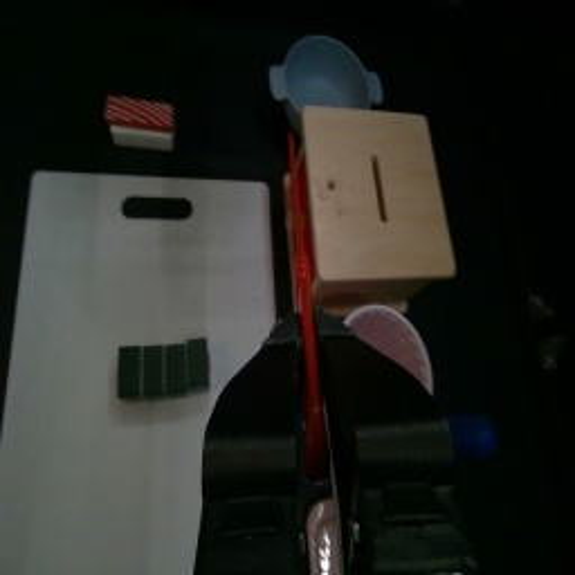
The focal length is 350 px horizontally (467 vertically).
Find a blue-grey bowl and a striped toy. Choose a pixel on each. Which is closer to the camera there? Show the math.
Blue-grey bowl: at (326, 68), depth ≈ 48.7 cm
Striped toy: at (140, 111), depth ≈ 41.1 cm
Depths: 41.1 < 48.7
Closer to the camera: striped toy
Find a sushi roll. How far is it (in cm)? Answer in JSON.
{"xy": [162, 369], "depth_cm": 35.5}
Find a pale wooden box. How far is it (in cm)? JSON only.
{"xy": [380, 203], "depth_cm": 37.5}
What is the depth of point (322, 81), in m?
0.494
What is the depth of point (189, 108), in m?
0.460
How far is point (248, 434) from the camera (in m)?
0.074
